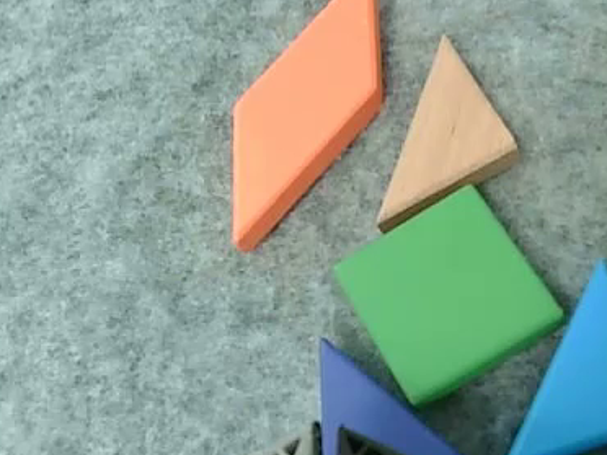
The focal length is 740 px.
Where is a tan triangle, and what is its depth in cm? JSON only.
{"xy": [444, 139], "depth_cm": 16.2}
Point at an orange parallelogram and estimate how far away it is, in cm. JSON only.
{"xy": [305, 105], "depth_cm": 17.2}
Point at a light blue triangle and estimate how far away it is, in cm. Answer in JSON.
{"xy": [593, 379], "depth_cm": 13.7}
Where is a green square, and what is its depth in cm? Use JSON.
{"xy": [444, 294], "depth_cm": 14.9}
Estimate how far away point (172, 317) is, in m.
0.168
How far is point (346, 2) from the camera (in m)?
0.179
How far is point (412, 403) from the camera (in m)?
0.149
